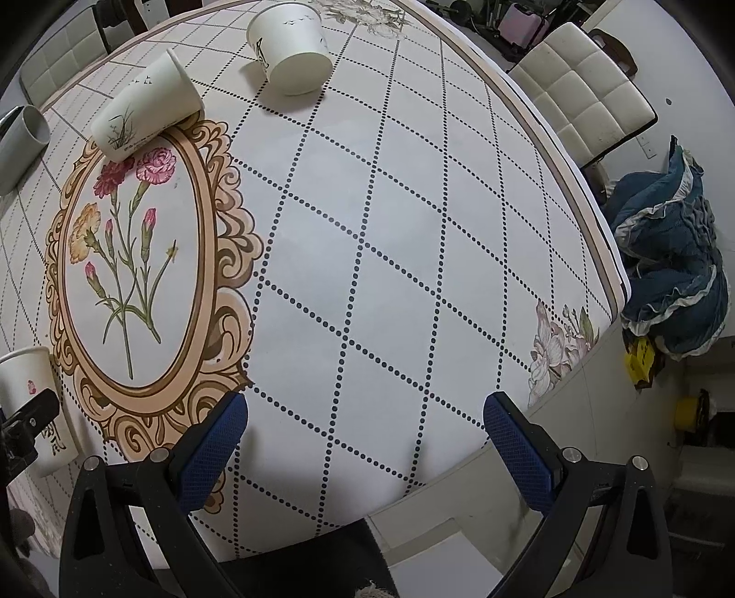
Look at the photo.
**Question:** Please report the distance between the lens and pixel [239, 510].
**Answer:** 5.7 inches

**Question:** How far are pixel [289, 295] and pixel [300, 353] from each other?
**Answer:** 1.4 inches

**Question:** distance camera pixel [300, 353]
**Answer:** 6.6 inches

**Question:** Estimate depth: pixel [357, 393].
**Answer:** 6.7 inches

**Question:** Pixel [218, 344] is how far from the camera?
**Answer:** 6.2 inches

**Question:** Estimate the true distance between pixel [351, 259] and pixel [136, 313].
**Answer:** 6.1 inches

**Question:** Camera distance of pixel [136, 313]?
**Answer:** 5.8 inches

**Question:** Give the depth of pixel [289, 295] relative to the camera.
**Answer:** 6.7 inches

